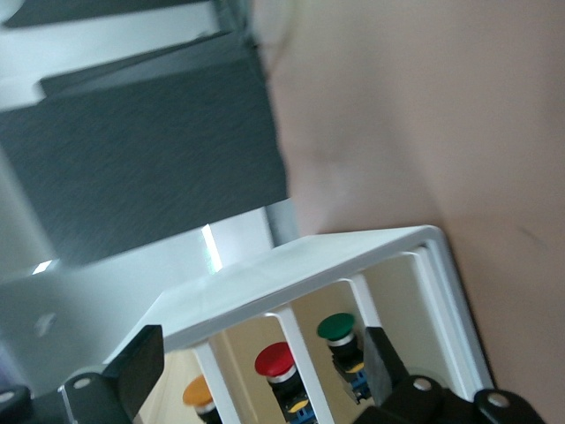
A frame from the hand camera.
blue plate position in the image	Blue plate not visible
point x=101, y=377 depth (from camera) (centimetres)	11
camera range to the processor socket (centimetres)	Processor socket not found
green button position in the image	x=335, y=329
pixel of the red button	x=274, y=361
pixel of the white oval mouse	White oval mouse not visible
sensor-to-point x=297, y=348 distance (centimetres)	26
